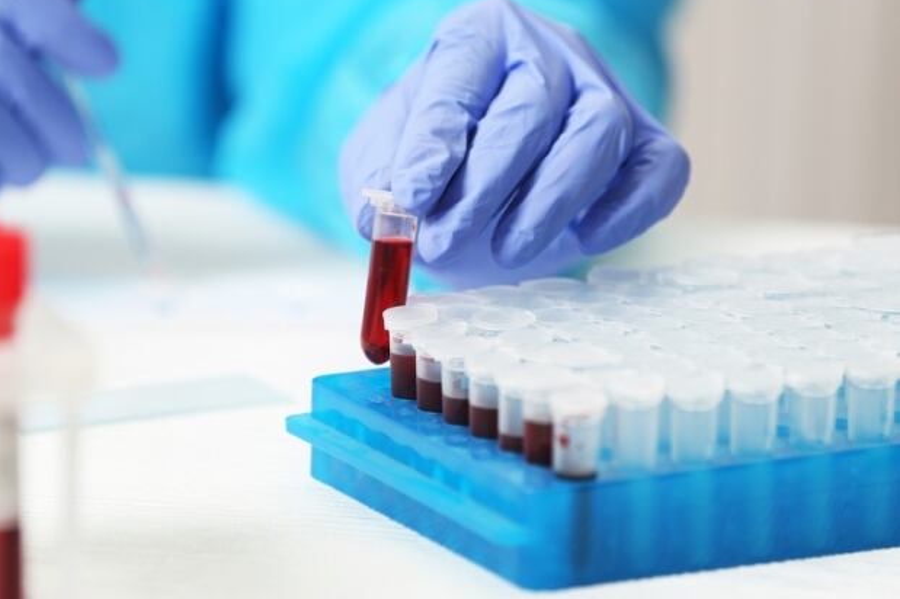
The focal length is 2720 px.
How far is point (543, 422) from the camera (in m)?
0.570
